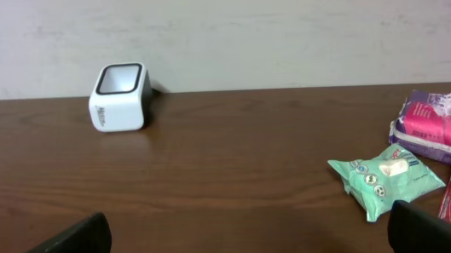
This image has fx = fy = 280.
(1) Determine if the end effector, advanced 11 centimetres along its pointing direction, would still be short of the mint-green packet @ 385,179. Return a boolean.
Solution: true
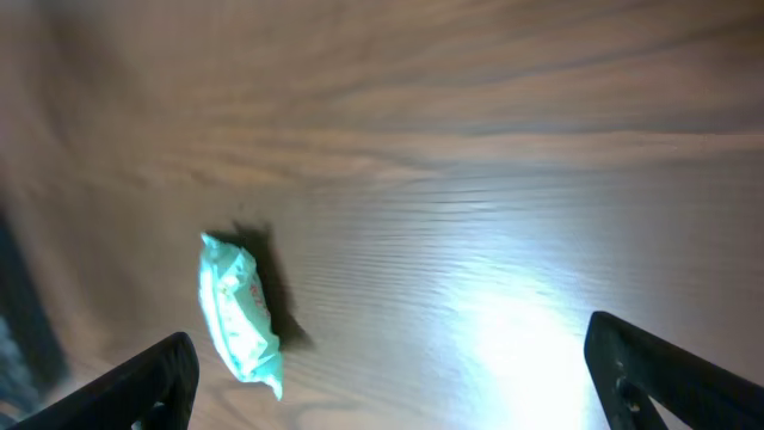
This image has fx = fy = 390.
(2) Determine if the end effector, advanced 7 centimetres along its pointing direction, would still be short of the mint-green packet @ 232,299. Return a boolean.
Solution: true
